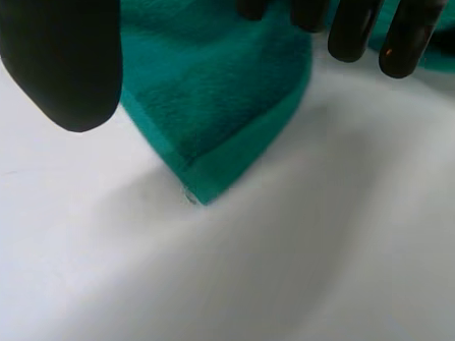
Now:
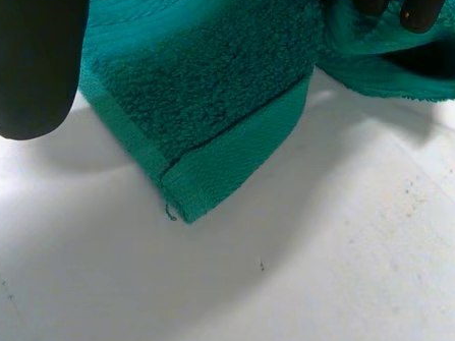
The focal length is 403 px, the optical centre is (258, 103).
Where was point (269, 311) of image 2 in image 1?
[376, 229]
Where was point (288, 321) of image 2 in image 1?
[389, 234]
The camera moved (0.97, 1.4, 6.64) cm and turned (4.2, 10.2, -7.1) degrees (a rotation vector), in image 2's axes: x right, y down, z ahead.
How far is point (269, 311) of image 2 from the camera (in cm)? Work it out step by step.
In image 1: (376, 229)
Lens distortion: small
Without the rotation = (376, 229) rotated by (-4.2, -10.2, 7.1) degrees = (285, 267)
Shift in y = 267 − 311 = -44 px
Pixels from centre = 267 − 103 = 164 px
Depth = (focal length × move down − pixels from centre × move ahead) / shift = (403 × 1.4 − 164 × 6.64) / (-44) = (564.2 − 1088.96) / (-44) = -524.76 / (-44) = 11.9 cm
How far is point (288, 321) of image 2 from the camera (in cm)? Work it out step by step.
In image 1: (389, 234)
Lens distortion: small
Without the rotation = (389, 234) rotated by (-4.2, -10.2, 7.1) degrees = (297, 273)
Shift in y = 273 − 321 = -48 px
Pixels from centre = 273 − 103 = 170 px
Depth = (focal length × move down − pixels from centre × move ahead) / shift = (403 × 1.4 − 170 × 6.64) / (-48) = (564.2 − 1128.8) / (-48) = -564.6 / (-48) = 11.8 cm
